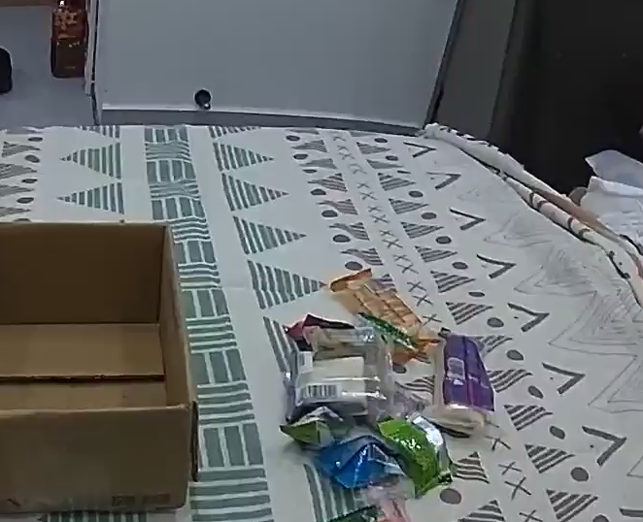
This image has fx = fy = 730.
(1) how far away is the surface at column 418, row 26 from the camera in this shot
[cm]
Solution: 190.7 cm
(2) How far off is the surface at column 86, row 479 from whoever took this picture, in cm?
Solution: 38.6 cm
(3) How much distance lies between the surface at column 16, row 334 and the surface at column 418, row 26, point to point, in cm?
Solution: 163.1 cm
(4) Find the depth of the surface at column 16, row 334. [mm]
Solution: 528 mm
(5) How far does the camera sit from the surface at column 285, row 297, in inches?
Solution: 25.6 in
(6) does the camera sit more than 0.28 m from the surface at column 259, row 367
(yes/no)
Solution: Yes
